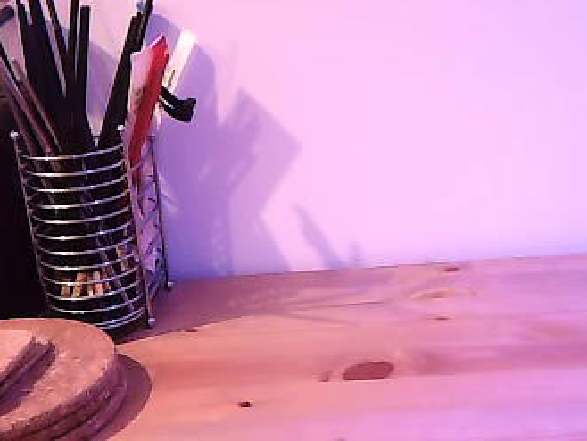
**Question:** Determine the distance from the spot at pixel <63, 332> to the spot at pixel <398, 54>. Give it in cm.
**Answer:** 36.0

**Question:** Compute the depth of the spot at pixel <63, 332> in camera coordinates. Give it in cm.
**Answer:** 55.2

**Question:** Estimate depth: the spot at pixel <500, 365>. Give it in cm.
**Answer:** 55.5

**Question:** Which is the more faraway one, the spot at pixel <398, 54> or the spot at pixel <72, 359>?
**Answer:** spot at pixel <398, 54>

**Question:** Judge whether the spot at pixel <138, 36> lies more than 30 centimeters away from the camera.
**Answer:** Yes

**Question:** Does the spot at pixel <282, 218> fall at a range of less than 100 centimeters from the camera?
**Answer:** Yes

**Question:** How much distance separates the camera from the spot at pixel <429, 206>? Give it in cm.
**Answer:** 73.7

